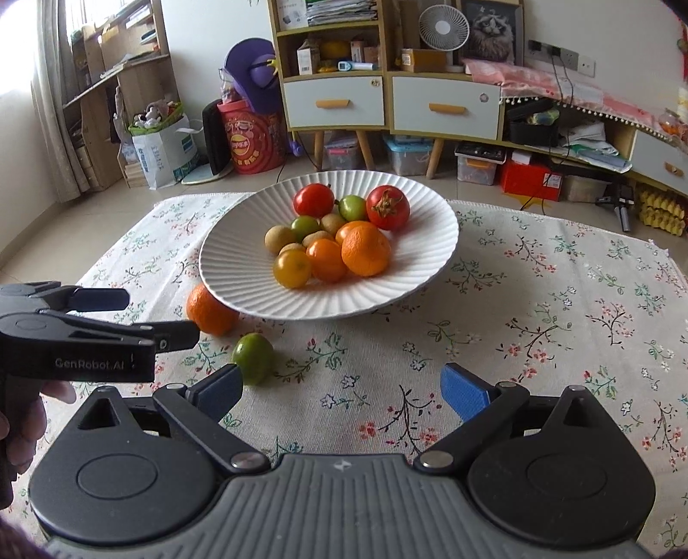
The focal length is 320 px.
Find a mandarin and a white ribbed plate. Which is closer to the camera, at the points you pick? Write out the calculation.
Mandarin: pixel (366, 251), depth ≈ 21.5 cm
White ribbed plate: pixel (235, 262), depth ≈ 24.6 cm
Depths: 21.5 < 24.6
Closer to the camera: mandarin
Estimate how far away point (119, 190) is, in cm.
151.9
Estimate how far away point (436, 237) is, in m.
0.231
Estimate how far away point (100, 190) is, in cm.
159.9
